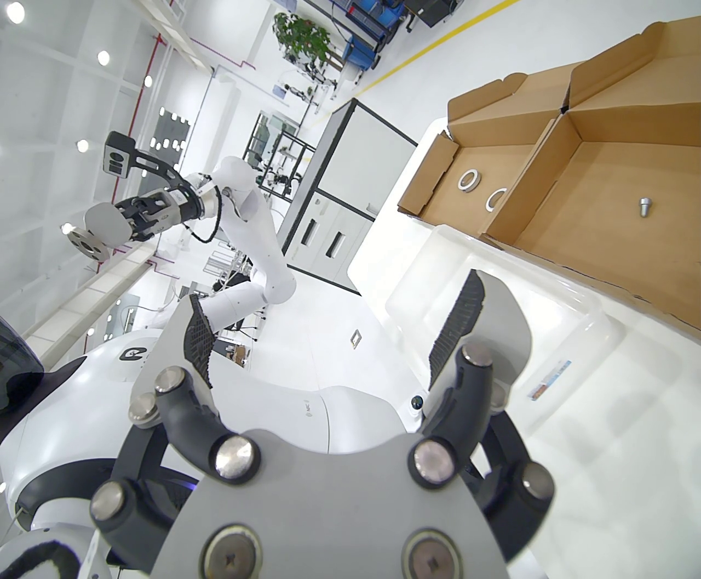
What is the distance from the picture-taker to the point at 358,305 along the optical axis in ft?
7.685

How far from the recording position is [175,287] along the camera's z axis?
575.1 centimetres

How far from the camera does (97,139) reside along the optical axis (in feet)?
14.315

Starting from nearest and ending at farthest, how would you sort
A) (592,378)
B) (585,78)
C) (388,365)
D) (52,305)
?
(592,378)
(585,78)
(388,365)
(52,305)

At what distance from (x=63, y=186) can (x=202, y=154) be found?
2335mm

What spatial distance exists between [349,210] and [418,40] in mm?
3569

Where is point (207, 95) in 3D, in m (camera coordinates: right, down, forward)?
(-2.441, -3.615, 4.885)

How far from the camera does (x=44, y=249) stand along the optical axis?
4.108 m

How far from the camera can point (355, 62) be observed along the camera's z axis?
3.365 metres

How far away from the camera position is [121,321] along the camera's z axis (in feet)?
18.335

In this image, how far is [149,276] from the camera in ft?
18.459

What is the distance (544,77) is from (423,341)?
2.275ft

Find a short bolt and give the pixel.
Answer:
[644,208]

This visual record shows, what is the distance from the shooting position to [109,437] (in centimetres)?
29.8

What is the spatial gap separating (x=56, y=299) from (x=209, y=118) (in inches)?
174.10

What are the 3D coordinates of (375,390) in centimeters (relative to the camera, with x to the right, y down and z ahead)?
(27.4, 73.0, 177.7)

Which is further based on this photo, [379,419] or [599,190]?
[379,419]

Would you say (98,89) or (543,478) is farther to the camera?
(98,89)
